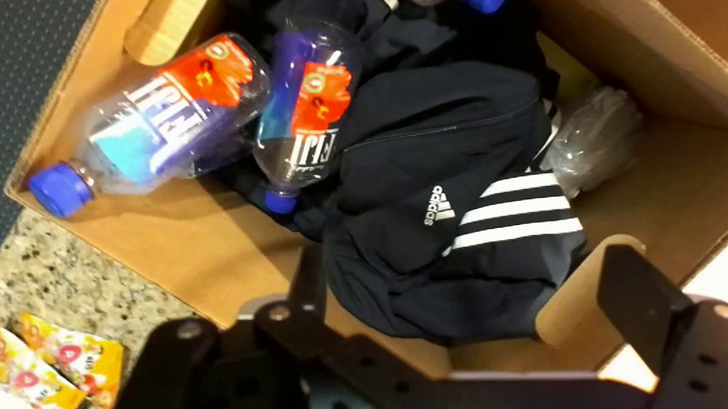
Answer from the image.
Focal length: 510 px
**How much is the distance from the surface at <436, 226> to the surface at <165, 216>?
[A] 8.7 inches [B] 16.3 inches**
[A]

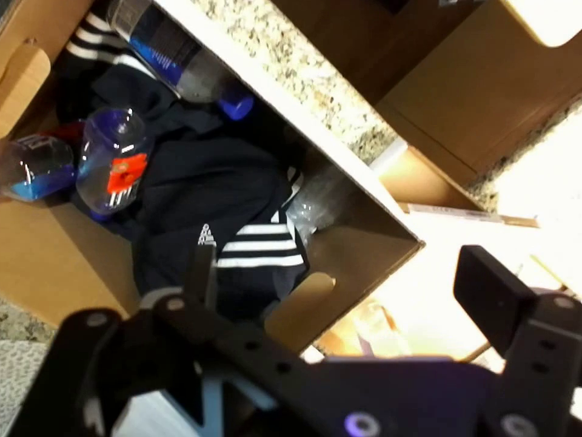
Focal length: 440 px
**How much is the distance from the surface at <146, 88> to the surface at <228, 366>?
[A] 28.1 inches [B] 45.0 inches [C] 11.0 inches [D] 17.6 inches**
[D]

